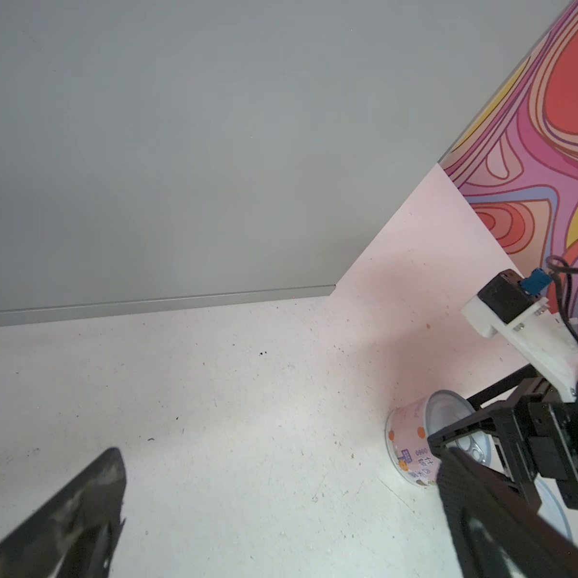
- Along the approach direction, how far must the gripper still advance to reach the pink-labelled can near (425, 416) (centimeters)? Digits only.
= 15.7
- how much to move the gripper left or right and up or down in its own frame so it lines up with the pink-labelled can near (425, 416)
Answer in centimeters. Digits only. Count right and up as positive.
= (13.7, -15.4)
